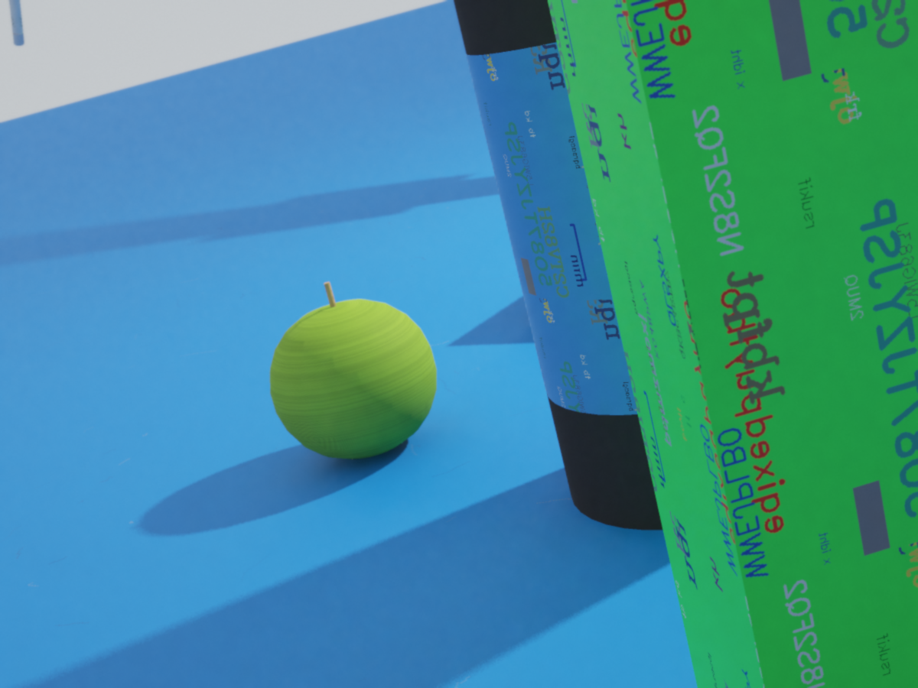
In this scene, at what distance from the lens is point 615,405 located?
1.350 ft

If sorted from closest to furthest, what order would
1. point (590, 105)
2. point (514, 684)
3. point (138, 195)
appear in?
point (590, 105) → point (514, 684) → point (138, 195)

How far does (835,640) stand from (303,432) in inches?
12.22

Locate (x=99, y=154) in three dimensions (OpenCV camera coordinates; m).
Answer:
(-0.623, -0.328, 2.308)

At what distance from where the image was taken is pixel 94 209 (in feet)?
5.19

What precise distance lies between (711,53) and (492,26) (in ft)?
0.59

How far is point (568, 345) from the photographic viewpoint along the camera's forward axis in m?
0.41

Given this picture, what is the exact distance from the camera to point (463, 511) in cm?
47.2

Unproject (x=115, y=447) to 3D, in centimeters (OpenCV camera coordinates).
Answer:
(-16.7, 5.0, 64.6)

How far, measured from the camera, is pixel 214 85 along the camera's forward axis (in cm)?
355.1

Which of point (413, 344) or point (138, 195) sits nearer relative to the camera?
point (413, 344)

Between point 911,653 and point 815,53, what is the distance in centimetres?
11.4

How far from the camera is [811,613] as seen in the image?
245 millimetres

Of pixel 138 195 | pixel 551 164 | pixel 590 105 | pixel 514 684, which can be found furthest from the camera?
pixel 138 195

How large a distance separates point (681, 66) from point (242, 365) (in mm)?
544

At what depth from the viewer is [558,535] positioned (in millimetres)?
435

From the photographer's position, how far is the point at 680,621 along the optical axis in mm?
365

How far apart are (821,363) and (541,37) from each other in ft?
0.58

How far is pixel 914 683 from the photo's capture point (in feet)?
0.83

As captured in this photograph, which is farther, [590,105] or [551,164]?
[551,164]

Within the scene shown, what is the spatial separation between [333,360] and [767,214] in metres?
0.31

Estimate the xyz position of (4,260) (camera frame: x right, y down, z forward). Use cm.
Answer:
(-46.2, -8.5, 135.3)
